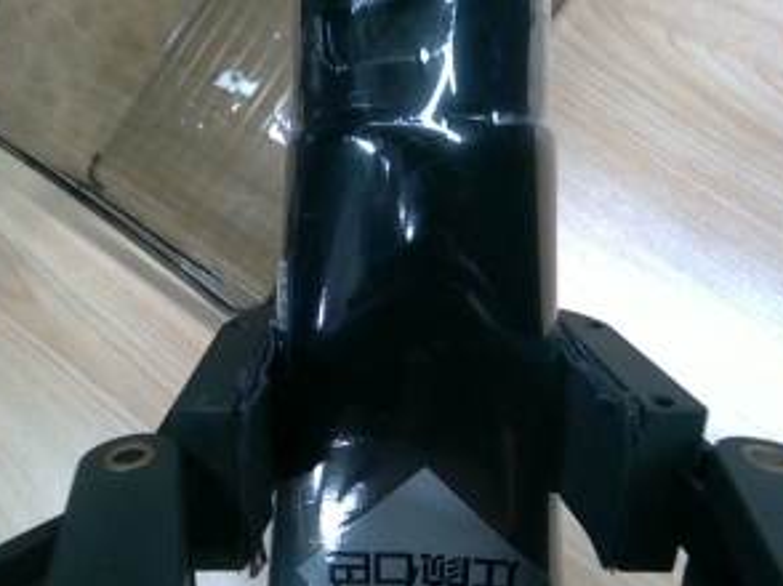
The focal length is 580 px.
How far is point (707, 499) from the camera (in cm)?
6.7
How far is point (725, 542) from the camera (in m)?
0.061
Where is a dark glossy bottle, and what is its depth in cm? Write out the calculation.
Position in the image: (414, 443)
Opposite edges: (278, 319), (552, 319)
Size in the image = 552 - 278 = 274 px
Actual size ~ 4.0 cm
Distance from the camera = focal length * actual size / size in the image = 580 * 4.0 / 274 = 8.5 cm
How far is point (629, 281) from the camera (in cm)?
20.6
